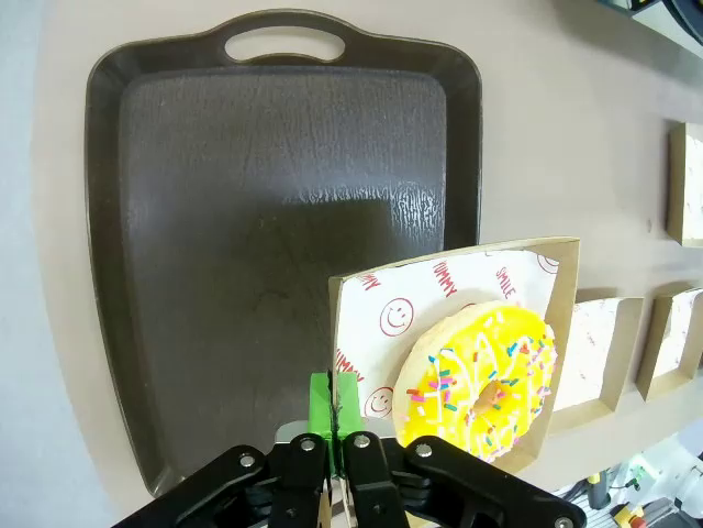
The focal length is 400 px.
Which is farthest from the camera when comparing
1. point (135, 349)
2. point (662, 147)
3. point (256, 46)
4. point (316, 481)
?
point (662, 147)

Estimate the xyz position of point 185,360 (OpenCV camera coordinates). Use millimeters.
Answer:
(-131, 72, 303)

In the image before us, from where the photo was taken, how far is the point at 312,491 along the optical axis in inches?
3.30

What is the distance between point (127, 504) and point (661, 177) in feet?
2.305

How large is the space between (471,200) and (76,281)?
32.3 cm

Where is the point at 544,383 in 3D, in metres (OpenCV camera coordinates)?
(0.096, 0.054, 0.171)

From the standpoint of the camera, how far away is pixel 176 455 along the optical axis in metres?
0.322

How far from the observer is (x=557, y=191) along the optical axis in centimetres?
33.0

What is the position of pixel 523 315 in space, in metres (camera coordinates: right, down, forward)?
(0.078, 0.019, 0.162)

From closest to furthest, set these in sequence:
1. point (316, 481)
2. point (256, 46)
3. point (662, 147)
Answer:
point (316, 481) < point (256, 46) < point (662, 147)

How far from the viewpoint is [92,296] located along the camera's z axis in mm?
281

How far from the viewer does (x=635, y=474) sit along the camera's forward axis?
65.1 centimetres

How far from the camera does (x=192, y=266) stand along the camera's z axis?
287 millimetres

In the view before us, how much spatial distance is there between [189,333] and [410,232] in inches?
7.60

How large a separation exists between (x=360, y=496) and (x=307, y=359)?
0.241m

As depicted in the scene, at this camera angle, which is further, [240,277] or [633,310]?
[633,310]

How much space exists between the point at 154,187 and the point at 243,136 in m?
0.077

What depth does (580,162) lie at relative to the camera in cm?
32.8

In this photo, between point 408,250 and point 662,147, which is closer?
point 408,250

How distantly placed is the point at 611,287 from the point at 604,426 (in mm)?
203

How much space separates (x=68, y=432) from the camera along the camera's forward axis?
0.302 meters

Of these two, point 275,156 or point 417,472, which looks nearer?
point 417,472

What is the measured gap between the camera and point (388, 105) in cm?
28.5
